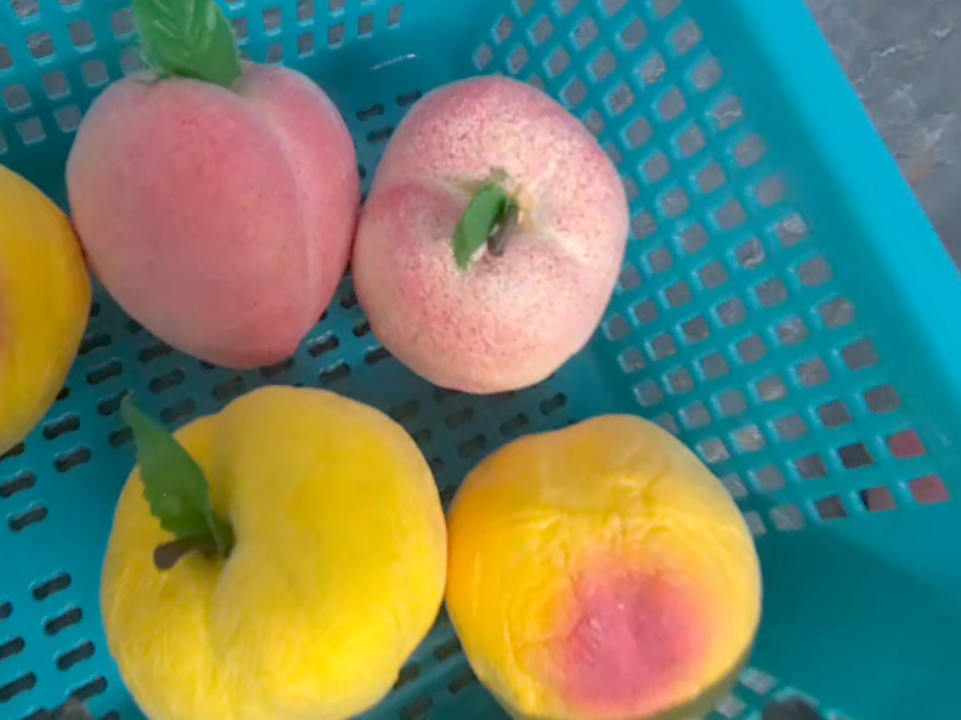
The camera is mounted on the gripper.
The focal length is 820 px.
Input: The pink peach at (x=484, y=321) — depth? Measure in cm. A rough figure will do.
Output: 20 cm
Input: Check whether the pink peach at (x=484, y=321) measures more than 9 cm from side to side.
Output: no
